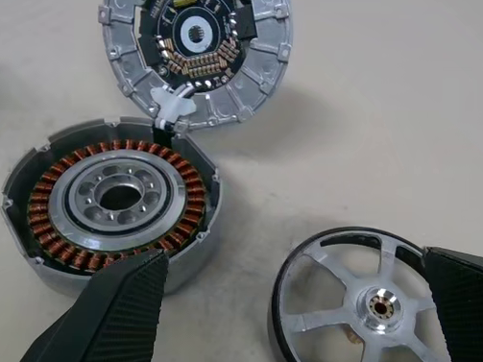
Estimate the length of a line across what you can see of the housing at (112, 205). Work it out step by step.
True span: about 9.1 cm
Endpoints: (2, 211), (220, 200)
Span in pixels = sqrt((220 - 2)^2 + (211 - 200)^2) = 218 px
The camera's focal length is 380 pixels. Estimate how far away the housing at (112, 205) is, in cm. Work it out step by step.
Depth = focal length * true span / span in pixels = 380 * 9.1 / 218 = 15.9 cm
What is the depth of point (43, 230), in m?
0.159
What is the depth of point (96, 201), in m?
0.170
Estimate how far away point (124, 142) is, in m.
0.194
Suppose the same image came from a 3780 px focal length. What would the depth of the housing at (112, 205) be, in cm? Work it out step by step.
Depth = focal length * true span / span in pixels = 3780 * 9.1 / 218 = 157.8 cm
